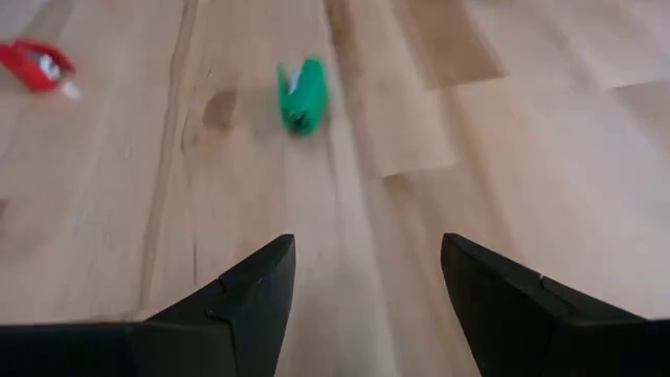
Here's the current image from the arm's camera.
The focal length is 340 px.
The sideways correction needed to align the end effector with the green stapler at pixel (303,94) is 2.9 cm to the left.
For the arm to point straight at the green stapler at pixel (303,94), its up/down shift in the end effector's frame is 4.1 cm up.
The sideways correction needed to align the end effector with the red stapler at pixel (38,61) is 19.5 cm to the left.
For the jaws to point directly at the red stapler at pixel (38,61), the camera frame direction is up.
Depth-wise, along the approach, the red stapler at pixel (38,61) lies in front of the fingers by 12.1 cm.
